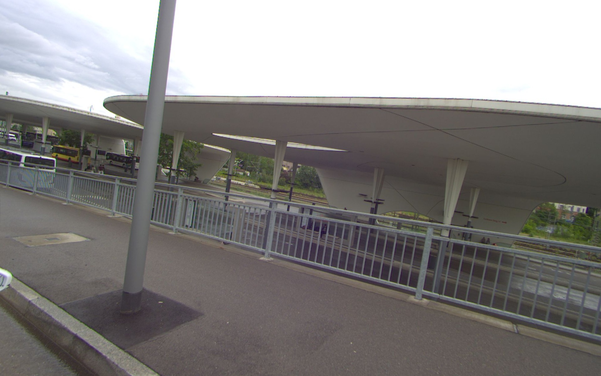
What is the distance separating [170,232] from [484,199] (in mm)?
41239

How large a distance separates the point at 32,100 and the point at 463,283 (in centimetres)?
3932

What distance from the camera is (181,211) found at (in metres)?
6.59

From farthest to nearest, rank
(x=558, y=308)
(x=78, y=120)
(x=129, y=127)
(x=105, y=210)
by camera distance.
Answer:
(x=129, y=127), (x=78, y=120), (x=558, y=308), (x=105, y=210)

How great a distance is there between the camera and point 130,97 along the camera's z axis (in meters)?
16.7

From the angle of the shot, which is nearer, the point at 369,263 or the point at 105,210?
the point at 105,210

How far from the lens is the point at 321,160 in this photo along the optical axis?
28.1 m

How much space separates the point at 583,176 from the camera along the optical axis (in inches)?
473

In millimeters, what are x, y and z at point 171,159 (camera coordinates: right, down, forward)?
(-15726, -4329, 37240)

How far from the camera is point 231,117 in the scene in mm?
14606

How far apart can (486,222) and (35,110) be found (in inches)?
2010

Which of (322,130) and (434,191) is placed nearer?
(322,130)

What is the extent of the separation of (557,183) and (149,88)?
19.0 m

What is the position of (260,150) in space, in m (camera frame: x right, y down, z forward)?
(-4.05, -4.32, 30.51)

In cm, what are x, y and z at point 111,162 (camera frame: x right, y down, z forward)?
(-4697, -804, 7613)

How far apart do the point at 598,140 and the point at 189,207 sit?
10.7 meters

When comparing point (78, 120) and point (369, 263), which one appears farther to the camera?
point (78, 120)

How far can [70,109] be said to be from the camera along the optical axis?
97.3ft

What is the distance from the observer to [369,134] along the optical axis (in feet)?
38.6

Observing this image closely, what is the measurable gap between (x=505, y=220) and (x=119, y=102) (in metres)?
41.5

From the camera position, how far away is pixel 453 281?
2027 centimetres

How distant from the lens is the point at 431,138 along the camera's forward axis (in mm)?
10602

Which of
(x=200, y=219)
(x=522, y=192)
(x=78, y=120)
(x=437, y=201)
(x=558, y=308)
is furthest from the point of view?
(x=437, y=201)
